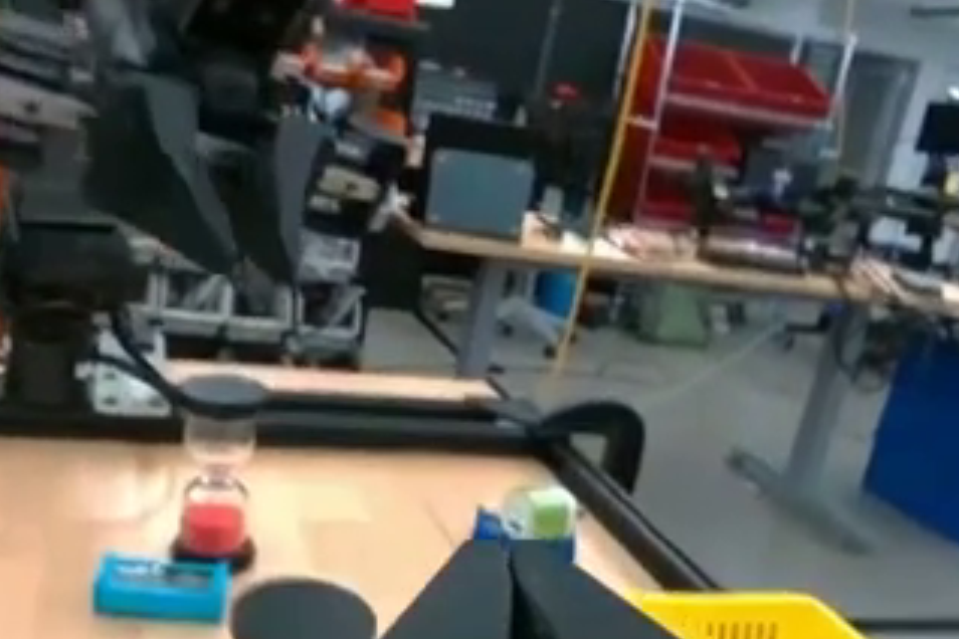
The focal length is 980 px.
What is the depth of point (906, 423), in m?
2.942
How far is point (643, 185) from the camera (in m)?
3.408
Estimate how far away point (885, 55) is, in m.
4.677
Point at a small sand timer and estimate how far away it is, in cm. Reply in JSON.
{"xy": [224, 396], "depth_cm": 51.3}
